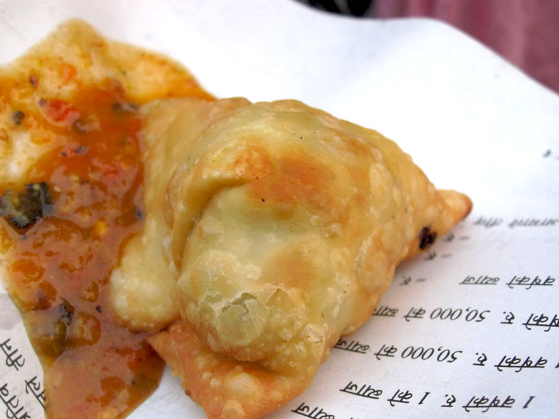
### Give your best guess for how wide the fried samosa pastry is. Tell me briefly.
About 70 millimeters.

